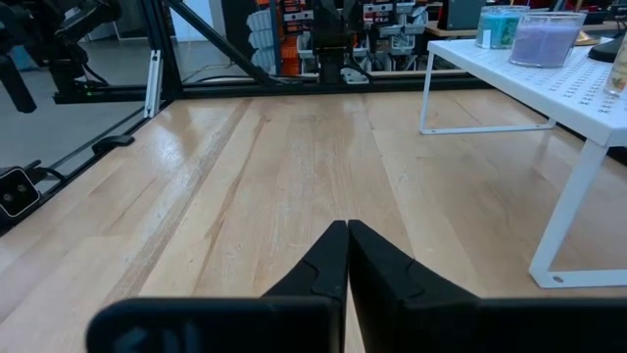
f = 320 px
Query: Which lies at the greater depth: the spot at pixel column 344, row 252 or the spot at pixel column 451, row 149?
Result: spot at pixel column 451, row 149
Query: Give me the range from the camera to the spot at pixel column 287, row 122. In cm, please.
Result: 57.2
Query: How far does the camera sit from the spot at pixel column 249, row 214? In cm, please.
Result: 34.6
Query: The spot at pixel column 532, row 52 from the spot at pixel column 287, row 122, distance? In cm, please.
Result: 37.7
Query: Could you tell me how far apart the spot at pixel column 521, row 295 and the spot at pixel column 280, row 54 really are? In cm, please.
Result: 260.9
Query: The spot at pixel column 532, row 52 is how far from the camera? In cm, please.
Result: 29.2
